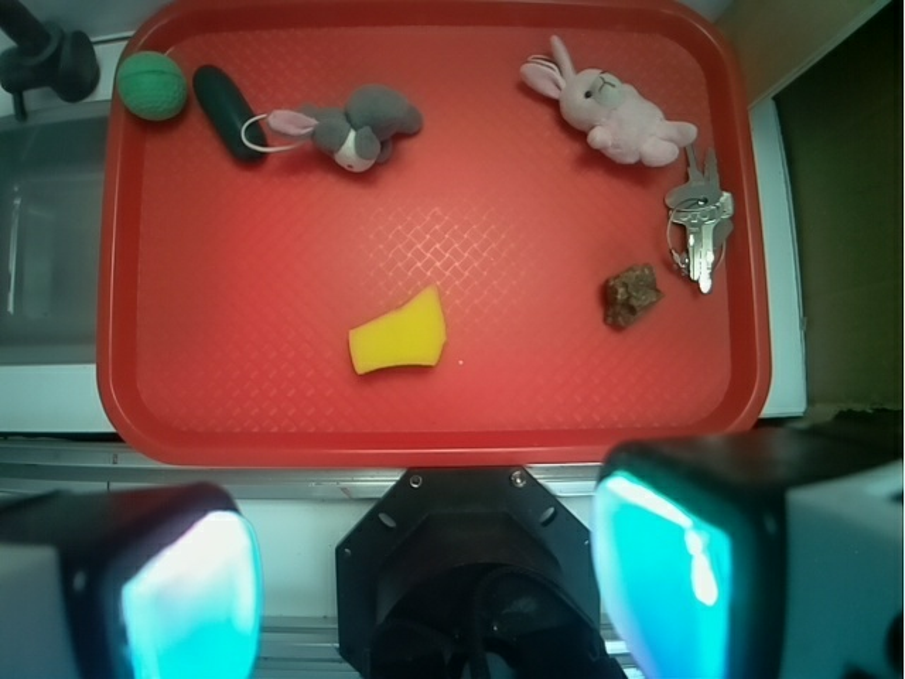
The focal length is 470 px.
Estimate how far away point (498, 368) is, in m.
0.287
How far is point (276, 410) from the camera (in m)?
0.281
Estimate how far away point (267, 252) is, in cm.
28.6
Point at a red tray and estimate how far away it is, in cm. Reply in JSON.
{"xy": [424, 423], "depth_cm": 28.3}
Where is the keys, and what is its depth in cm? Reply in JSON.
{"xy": [699, 218], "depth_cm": 28.7}
